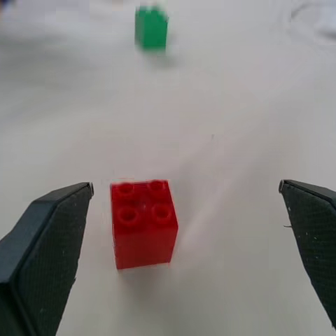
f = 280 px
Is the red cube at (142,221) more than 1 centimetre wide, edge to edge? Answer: yes
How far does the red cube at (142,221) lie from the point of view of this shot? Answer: 13 centimetres
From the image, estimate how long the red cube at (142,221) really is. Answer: 5 centimetres
